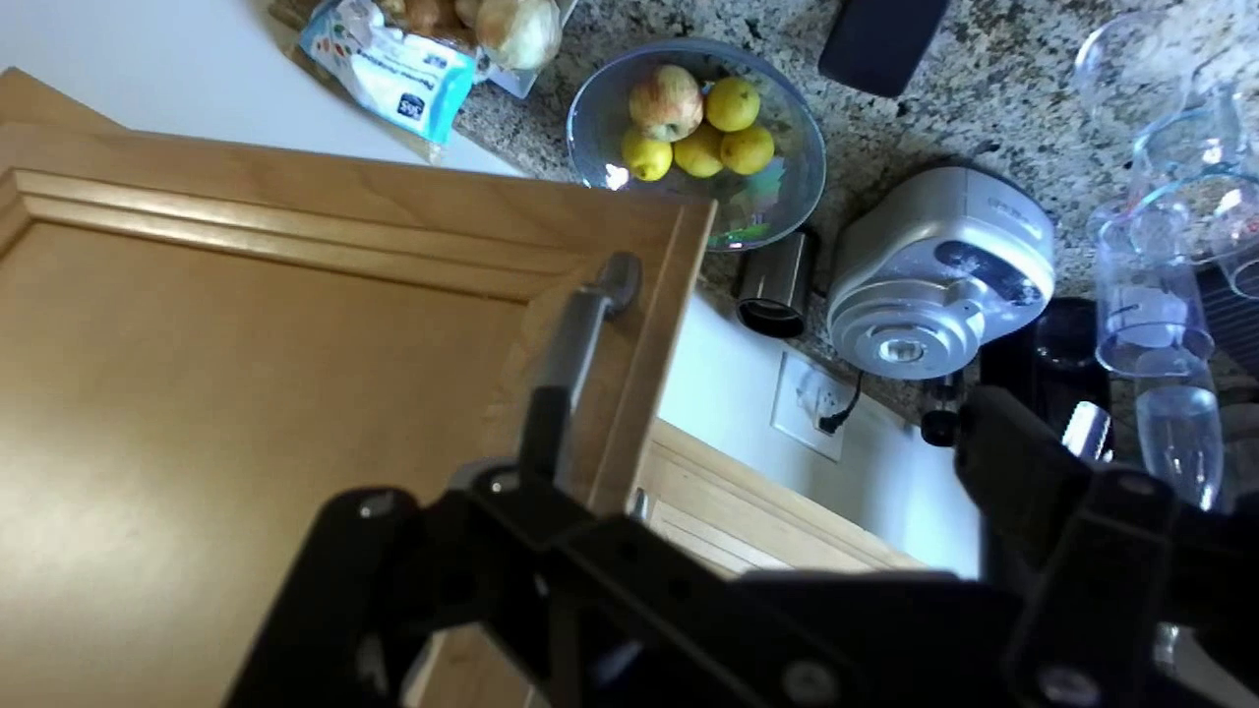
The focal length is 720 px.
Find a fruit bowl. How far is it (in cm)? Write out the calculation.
Location: (767, 200)
Edges: (589, 78), (819, 198)
Size in the image = √((819 - 589)² + (198 - 78)²) = 259 px
True size ≈ 29.3 cm
Distance = focal length × true size / size in the image = 720 × 29.3 / 259 = 81.5 cm
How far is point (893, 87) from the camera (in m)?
0.747
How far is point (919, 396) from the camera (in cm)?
114.1
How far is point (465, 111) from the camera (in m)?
0.877
